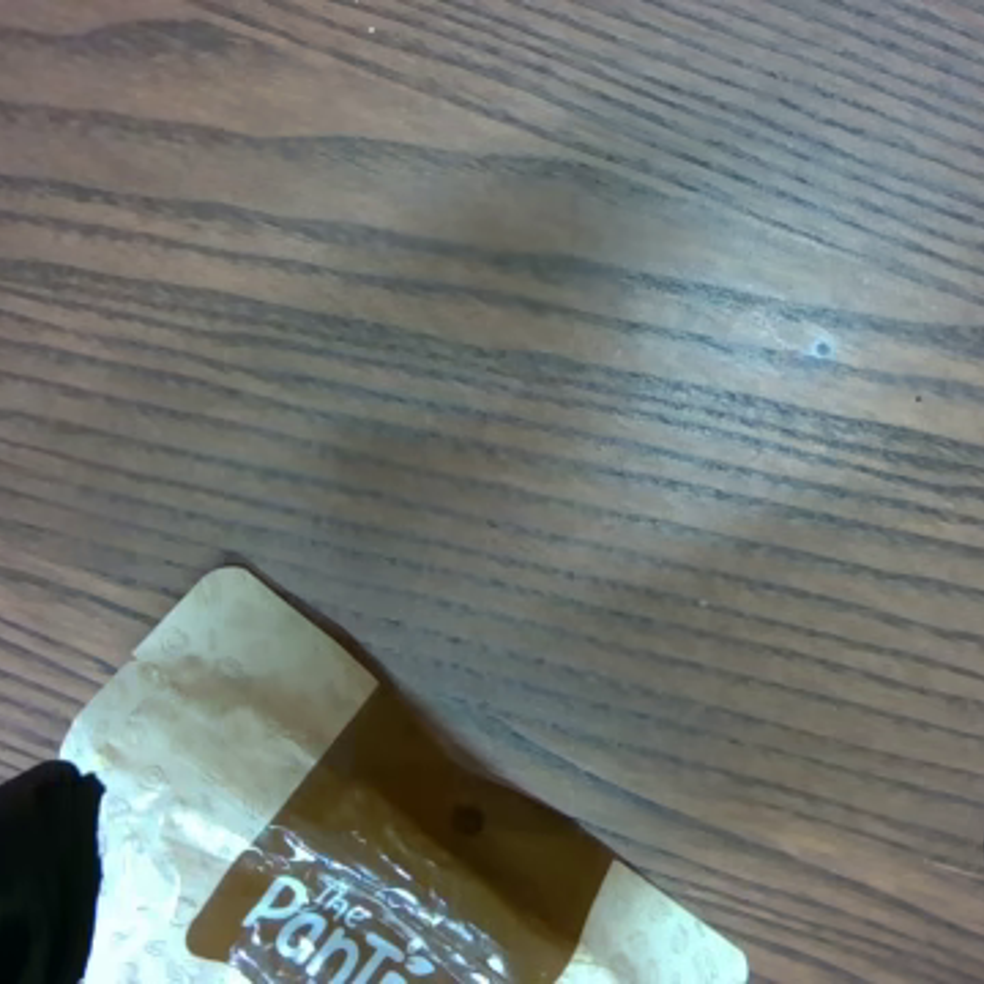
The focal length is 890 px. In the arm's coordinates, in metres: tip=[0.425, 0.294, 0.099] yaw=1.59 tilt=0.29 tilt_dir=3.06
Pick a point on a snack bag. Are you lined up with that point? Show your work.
Snack bag: at (321, 859)
Going straight down, the gripper lands at: (554, 581)
Gap right in the image ≈ -0.047 m
Gap up in the image ≈ -0.053 m
Image right, in the arm's axes = (cos(yaw), sin(yaw)) = (cos(1.59), sin(1.59)) = (-0.019, 1.000)
Image up, in the arm's axes = (-sin(yaw), cos(yaw)) = (-1.000, -0.019)
Move = gap right * image right + gap up * image up = -0.047 * (-0.019, 1.000) + (-0.053) * (-1.000, -0.019) = (0.054, -0.046) m
Target = tip + move = (0.425, 0.294) + (0.054, -0.046) = (0.479, 0.248) m
Length of the move = sqrt(0.054^2 + (-0.046)^2) = 0.071 m
Lined up (within 0.02 m)? 0.071 >= 0.02, so no
